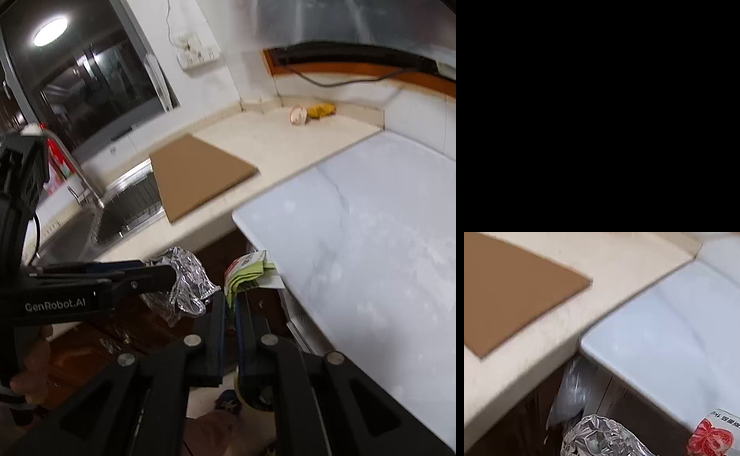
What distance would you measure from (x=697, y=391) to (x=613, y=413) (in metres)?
0.128

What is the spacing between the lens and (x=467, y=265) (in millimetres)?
269

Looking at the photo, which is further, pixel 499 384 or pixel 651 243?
pixel 651 243

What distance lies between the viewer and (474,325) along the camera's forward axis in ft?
0.642

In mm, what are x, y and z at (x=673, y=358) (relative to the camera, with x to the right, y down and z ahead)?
(68, 12, 220)

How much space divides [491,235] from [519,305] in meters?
0.236

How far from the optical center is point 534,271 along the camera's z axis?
264mm

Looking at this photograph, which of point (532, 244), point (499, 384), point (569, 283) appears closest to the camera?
point (499, 384)

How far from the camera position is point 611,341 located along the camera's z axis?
0.220 metres

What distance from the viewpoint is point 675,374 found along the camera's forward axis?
0.680 feet

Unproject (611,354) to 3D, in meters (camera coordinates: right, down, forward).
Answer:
(0.008, 0.009, 0.209)

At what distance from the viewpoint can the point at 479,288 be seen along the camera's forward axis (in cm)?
23.4

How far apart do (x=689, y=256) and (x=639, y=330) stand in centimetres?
27.4

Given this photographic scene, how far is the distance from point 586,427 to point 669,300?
0.723 ft

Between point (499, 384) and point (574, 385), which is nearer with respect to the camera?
point (499, 384)

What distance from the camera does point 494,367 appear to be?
7.06 inches

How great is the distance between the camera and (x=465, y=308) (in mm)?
209

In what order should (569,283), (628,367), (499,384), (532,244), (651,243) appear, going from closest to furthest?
(499,384) → (628,367) → (569,283) → (532,244) → (651,243)

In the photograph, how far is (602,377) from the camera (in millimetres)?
256

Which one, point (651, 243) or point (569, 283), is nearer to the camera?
point (569, 283)

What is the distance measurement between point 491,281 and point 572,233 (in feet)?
0.656

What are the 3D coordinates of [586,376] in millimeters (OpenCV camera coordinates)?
(-18, 37, 270)

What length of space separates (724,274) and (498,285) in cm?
38.6
